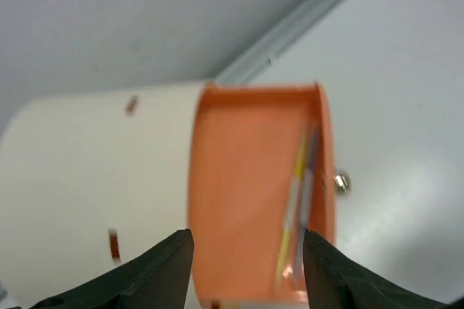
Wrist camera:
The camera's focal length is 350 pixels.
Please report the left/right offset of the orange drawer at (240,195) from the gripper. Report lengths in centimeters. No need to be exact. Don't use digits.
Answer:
left one centimetre
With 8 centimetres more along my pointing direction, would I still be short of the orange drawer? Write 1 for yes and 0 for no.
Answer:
1
